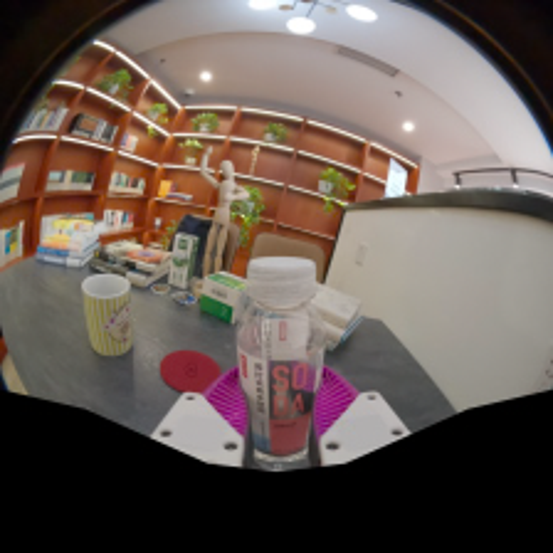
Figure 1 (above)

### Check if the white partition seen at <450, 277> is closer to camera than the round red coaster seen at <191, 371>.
no

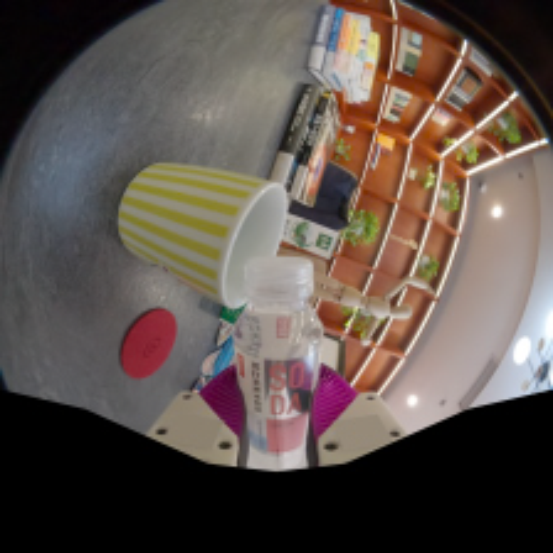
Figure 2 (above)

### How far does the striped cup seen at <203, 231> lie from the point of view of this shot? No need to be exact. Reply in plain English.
Estimated at 0.09 m.

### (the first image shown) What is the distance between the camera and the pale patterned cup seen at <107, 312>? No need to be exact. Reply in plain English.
That's 0.20 m.

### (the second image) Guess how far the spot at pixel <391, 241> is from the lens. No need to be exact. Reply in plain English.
2.11 m, roughly.

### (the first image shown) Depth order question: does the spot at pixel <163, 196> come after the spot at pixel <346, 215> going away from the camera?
yes

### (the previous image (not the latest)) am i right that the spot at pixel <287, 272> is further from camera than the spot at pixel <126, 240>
no

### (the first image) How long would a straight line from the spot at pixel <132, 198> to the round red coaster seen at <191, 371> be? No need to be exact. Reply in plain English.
I'd say 2.61 m.

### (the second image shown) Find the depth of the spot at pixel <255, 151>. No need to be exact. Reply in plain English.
Approximately 0.24 m.

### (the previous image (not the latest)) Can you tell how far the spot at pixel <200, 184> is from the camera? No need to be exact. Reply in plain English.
I'd estimate 2.32 m.

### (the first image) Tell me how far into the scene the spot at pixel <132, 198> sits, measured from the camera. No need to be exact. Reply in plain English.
2.01 m from the camera.

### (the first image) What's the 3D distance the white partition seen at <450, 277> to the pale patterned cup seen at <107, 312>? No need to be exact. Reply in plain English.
My estimate is 0.63 m.

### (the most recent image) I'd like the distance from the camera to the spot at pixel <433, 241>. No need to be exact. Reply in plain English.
It's roughly 1.97 m from the lens.

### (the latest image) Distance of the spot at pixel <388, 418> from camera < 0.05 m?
no

